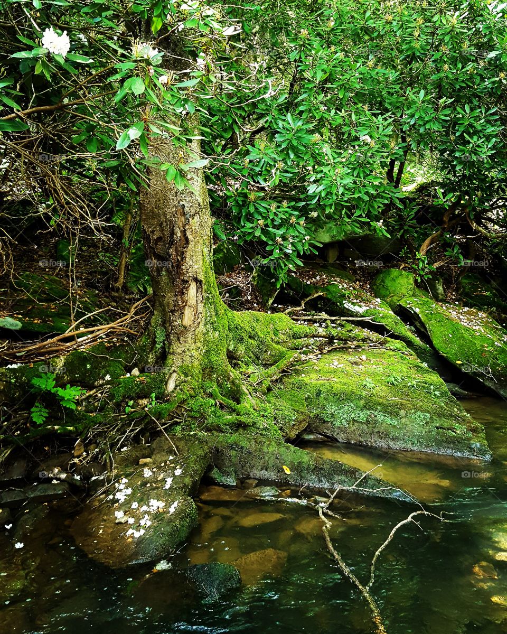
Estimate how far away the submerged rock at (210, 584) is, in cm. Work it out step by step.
Opposite edges: (187, 578), (240, 578)
Physical size ≈ 38.5 cm
Apparent size = 240 − 187 = 53 px
Focal length ≈ 450 px
Distance from the camera = focal length × physical size ÷ apparent size = 450 × 38.5 ÷ 53 = 326.9 cm
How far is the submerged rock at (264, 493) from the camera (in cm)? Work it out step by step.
Opposite edges: (245, 492), (279, 492)
Physical size ≈ 33.0 cm
Apparent size = 279 − 245 = 34 px
Distance from the camera = focal length × physical size ÷ apparent size = 450 × 33.0 ÷ 34 = 436.8 cm
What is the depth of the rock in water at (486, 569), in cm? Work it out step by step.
Opposite edges: (472, 571), (496, 571)
Physical size ≈ 18.2 cm
Apparent size = 496 − 472 = 24 px
Distance from the camera = focal length × physical size ÷ apparent size = 450 × 18.2 ÷ 24 = 341.2 cm
